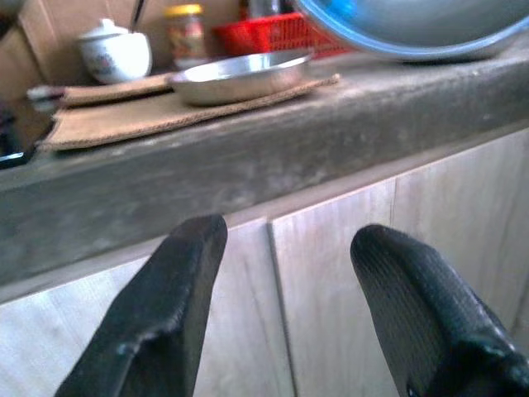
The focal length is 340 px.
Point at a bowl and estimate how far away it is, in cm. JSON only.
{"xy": [259, 80], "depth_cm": 31.1}
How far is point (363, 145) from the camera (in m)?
0.331
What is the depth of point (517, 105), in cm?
39.4
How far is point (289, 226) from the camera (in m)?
0.333
